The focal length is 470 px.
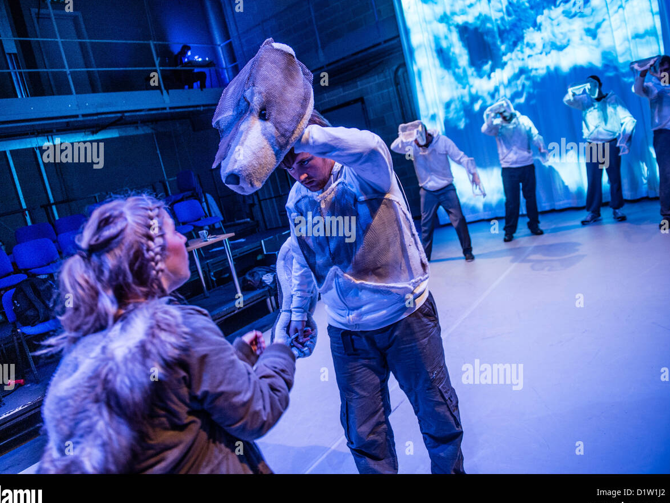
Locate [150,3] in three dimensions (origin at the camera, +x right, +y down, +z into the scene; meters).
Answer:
(-4.44, -5.96, 11.18)

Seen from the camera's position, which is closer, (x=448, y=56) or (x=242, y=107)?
(x=242, y=107)

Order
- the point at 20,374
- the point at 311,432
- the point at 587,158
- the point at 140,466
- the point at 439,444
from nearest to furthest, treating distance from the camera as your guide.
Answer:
the point at 140,466 → the point at 439,444 → the point at 311,432 → the point at 20,374 → the point at 587,158

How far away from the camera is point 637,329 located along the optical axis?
3236 millimetres

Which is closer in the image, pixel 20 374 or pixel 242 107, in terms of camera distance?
pixel 242 107

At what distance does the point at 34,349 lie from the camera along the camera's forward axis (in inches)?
192

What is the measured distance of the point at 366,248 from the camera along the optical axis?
168 centimetres

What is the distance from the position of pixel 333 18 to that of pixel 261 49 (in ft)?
28.6

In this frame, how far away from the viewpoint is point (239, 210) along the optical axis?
1170 centimetres

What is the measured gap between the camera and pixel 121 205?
3.70ft

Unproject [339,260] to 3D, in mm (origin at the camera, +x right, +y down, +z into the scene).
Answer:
(16, 35, 1720)

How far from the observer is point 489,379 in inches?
122

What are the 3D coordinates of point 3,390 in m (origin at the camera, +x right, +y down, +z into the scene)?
(-3.10, 1.30, 4.31)

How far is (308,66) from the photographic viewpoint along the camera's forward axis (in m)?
9.36

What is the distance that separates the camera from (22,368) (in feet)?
15.5

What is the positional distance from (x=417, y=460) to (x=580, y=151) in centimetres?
618

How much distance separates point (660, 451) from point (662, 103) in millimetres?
4637

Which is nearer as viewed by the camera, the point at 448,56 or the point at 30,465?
the point at 30,465

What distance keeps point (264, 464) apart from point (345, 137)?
93cm

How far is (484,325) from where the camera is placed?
396 cm

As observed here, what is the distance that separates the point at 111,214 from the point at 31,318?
4.17 m

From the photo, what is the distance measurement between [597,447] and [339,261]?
1586 mm

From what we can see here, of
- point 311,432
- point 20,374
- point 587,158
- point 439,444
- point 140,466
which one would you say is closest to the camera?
point 140,466
